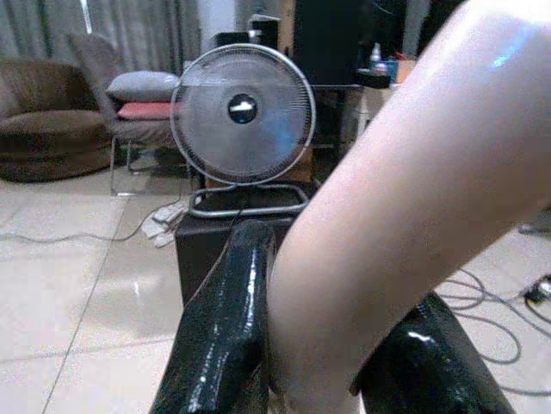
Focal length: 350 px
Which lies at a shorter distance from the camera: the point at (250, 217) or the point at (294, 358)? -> The point at (294, 358) is nearer the lens.
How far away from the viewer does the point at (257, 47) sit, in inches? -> 40.1 inches from the camera.
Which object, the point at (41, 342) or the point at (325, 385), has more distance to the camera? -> The point at (41, 342) lies farther out.
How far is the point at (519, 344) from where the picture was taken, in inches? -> It's about 39.3 inches away.
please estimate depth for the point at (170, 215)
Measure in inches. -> It's roughly 57.1 inches from the lens.
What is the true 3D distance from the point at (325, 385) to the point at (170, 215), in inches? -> Around 57.3 inches.
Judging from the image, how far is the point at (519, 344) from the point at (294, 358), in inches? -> About 48.2 inches.
